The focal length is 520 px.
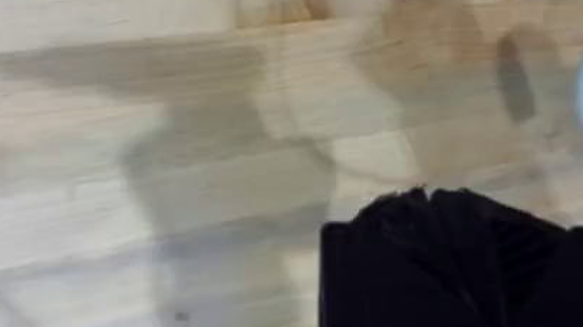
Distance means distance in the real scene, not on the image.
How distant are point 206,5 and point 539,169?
1.042ft

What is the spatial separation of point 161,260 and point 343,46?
0.208 meters

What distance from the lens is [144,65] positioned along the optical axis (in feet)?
1.178

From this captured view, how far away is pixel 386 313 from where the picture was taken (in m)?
0.135

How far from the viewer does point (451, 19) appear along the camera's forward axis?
16.48 inches

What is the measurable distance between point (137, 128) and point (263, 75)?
96 millimetres

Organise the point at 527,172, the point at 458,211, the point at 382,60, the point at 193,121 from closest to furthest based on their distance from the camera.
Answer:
the point at 458,211 < the point at 193,121 < the point at 382,60 < the point at 527,172

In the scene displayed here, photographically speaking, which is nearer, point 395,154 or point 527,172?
point 395,154

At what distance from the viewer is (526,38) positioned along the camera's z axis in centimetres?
44.0

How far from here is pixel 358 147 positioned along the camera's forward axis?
0.409 metres

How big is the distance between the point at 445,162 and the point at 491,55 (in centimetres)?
9.8

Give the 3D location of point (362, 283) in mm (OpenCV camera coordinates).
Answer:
(20, 33, 145)

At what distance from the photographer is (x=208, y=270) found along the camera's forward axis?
0.389m

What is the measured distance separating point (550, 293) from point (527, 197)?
0.350 meters

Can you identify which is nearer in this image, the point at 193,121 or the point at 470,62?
the point at 193,121

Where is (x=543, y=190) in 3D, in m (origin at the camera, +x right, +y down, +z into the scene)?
(0.227, 0.024, 0.463)

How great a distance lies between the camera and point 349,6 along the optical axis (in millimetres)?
394

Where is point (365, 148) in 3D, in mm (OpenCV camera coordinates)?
(59, -12, 411)

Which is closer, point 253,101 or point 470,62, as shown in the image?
point 253,101

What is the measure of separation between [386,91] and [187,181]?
169mm

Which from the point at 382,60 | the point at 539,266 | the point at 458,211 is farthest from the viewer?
the point at 382,60

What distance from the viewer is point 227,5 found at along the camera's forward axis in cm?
36.9

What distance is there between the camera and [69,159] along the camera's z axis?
35.4cm
